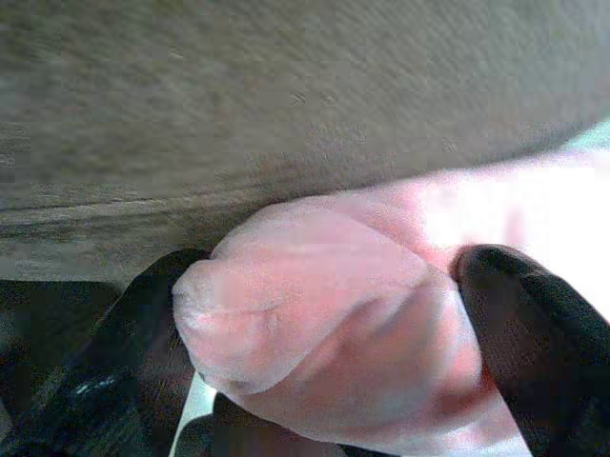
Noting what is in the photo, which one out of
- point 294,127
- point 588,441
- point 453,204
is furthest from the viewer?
point 453,204

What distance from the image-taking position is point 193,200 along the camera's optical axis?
0.09m

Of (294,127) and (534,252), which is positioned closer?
(294,127)

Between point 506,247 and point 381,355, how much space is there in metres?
0.04

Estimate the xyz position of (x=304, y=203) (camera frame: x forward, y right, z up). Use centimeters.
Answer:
(9.6, -0.1, 0.6)

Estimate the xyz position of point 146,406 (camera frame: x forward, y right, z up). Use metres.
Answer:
(0.064, -0.026, -0.029)

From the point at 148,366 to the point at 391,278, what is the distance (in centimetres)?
5.0

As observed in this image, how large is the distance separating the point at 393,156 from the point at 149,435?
0.08 meters

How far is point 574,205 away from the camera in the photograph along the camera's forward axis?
0.11m

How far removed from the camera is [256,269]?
7.3 centimetres

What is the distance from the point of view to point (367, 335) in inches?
3.25

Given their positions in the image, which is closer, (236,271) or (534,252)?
(236,271)

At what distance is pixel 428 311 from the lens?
0.283 feet

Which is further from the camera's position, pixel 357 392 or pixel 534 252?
pixel 534 252

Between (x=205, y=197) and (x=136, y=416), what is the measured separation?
4.6 centimetres

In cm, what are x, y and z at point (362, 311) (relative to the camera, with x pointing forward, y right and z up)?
(8.1, 1.2, -1.7)

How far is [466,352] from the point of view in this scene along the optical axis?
89 mm

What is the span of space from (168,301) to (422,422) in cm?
6.5

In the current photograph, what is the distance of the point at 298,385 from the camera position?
8.1 centimetres

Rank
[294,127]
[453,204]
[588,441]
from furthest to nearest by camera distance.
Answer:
[453,204], [294,127], [588,441]

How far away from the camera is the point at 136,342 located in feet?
0.21

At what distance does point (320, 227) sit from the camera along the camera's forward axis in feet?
0.27

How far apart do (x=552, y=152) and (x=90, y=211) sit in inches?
5.08
